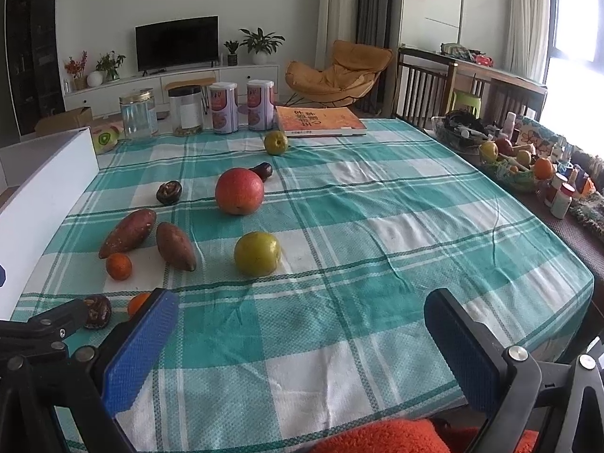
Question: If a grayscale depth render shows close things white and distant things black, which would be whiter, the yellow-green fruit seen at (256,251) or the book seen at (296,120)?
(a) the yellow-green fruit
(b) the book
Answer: a

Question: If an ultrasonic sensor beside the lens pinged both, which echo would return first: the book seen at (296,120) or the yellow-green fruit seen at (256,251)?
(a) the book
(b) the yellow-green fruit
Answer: b

